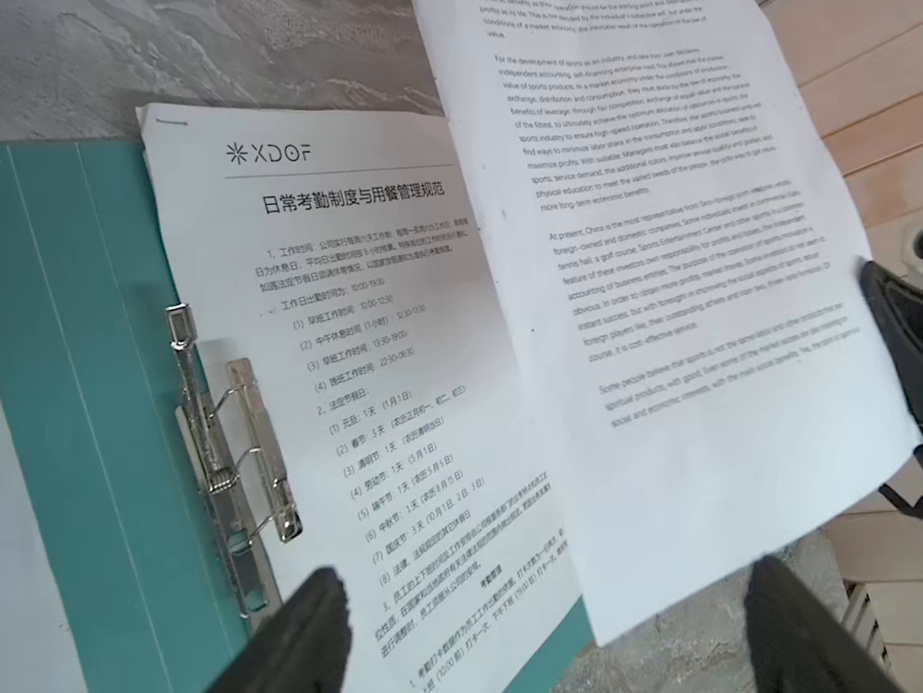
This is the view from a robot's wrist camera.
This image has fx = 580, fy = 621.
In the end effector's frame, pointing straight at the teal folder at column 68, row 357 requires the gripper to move down.
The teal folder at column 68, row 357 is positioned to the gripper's left.
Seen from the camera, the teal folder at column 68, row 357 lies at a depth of 0.208 m.
